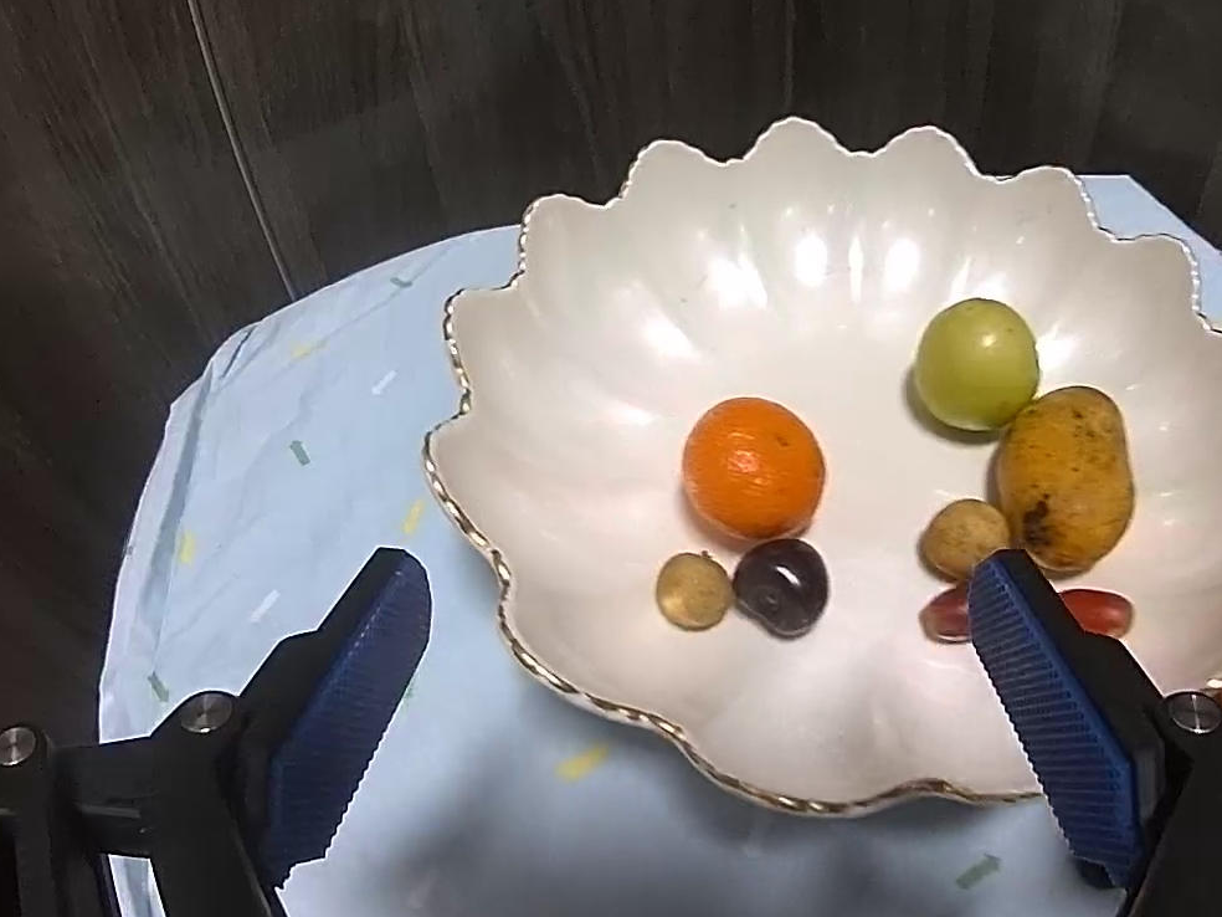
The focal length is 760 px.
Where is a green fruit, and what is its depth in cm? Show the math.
Location: (973, 360)
Endpoints: (976, 298), (976, 430)
Size in the image = 430 - 298 = 132 px
Real size ≈ 4.7 cm
Distance = focal length * real size / size in the image = 760 * 4.7 / 132 = 27.1 cm
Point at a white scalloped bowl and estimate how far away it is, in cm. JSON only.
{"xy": [786, 271], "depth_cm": 32.7}
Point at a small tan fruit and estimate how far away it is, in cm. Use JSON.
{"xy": [966, 528], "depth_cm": 22.0}
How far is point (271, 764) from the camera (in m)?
0.062
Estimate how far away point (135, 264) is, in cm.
31.8
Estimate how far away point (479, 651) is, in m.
0.222
